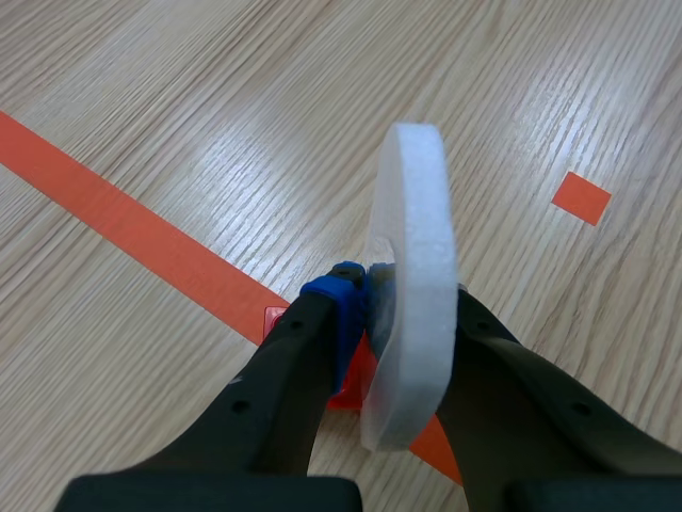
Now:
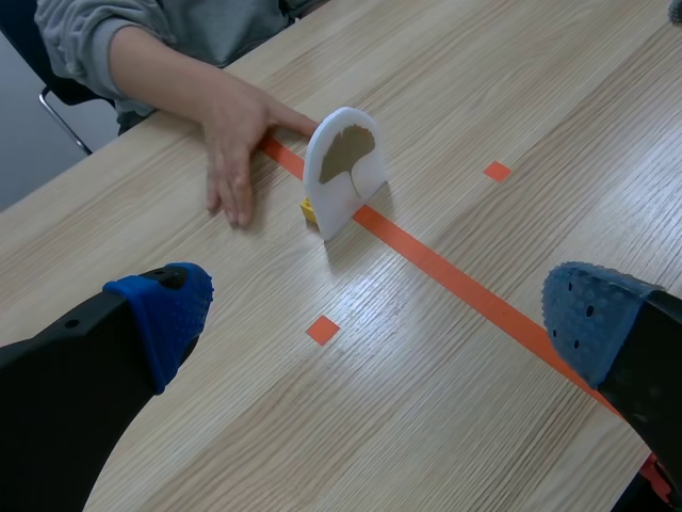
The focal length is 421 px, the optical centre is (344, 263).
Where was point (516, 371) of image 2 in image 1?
out of view
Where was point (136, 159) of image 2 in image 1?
out of view
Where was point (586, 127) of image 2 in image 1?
out of view
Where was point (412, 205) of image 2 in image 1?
hidden
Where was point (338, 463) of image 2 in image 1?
out of view
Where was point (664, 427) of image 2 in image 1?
on the gripper
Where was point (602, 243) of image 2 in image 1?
out of view
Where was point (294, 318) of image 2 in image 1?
out of view
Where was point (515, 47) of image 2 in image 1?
out of view
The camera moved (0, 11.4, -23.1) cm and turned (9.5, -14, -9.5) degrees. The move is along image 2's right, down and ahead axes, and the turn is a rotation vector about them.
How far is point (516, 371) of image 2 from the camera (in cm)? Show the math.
Match in image 1: out of view, so can't triangulate
Estimated depth ≈ 28.4 cm
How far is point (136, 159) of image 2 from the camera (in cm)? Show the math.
Match in image 1: out of view, so can't triangulate
Estimated depth ≈ 46.7 cm
